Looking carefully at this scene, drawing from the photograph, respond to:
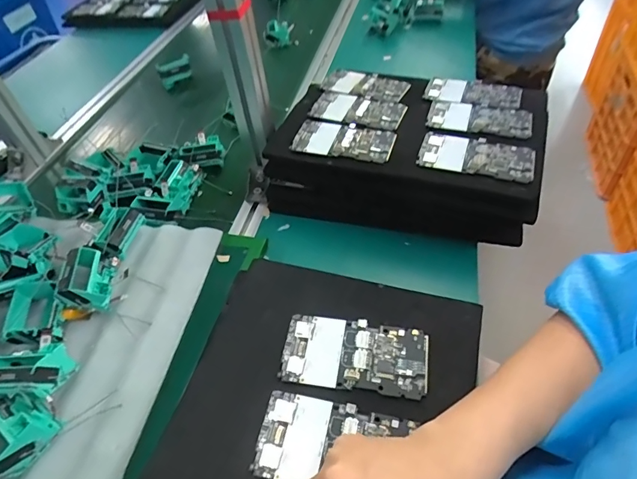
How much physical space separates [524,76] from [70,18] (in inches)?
45.30

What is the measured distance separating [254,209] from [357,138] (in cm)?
18.4

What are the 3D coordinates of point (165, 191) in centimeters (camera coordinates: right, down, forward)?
(-22.2, -7.0, 62.0)

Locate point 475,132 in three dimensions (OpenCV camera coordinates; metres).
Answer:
(0.202, -0.138, 0.548)

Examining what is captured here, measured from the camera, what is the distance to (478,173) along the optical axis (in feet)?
1.60

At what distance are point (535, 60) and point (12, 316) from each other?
45.54 inches

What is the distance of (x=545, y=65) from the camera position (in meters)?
1.09

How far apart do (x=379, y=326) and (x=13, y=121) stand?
0.65 meters

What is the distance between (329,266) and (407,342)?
223 mm

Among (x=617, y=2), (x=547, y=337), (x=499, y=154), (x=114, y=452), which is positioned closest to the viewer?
(x=547, y=337)

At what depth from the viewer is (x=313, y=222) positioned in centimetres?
59.3

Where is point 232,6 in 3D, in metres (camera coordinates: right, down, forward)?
(-0.089, -0.240, 0.441)

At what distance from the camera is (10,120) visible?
0.66 m

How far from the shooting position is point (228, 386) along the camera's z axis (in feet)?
1.25

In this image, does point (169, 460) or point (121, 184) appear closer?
point (169, 460)

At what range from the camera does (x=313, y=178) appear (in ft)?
1.83

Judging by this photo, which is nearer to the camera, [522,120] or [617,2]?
[522,120]

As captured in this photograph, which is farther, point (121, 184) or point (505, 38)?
point (505, 38)

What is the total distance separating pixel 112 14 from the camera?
40.72 inches

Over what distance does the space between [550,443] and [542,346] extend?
0.07 metres

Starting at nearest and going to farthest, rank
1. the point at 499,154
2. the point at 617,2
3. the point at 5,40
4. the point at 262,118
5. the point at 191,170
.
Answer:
the point at 499,154, the point at 262,118, the point at 191,170, the point at 617,2, the point at 5,40

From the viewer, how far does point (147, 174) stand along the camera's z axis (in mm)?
651

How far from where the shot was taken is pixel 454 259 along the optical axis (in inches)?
21.72
